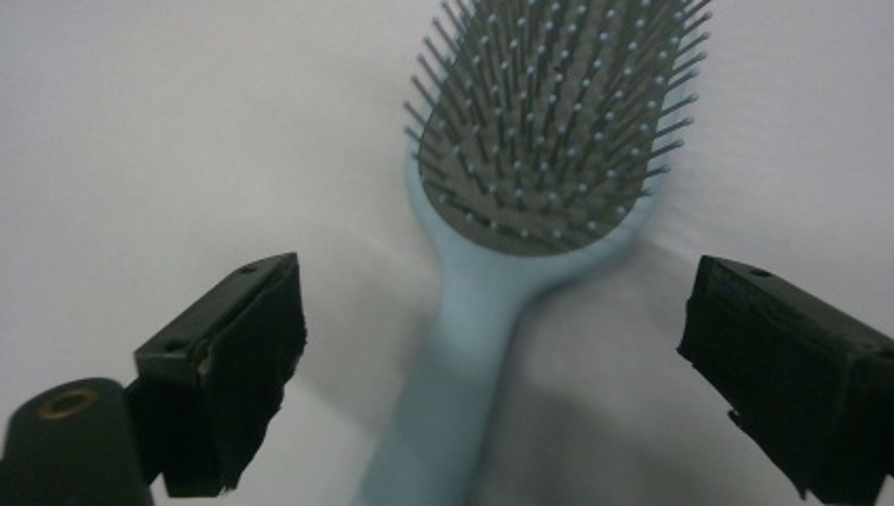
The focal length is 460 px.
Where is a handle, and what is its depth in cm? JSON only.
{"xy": [422, 464], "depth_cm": 11.0}
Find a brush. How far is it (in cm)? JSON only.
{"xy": [540, 131], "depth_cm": 12.1}
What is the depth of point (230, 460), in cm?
6.6
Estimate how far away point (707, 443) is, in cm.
11.7
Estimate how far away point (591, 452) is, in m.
0.12
